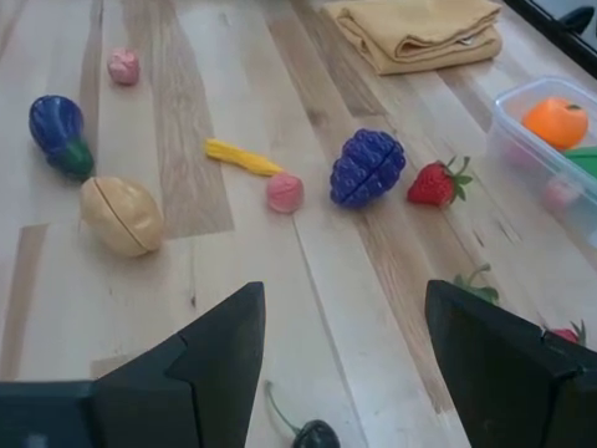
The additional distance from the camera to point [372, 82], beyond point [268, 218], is 13.4 centimetres.
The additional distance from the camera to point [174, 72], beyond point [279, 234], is 10.6 centimetres.
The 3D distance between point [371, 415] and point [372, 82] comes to 33.3 centimetres.
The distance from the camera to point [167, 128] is 34.3 centimetres.
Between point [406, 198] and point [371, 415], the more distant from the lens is point [406, 198].
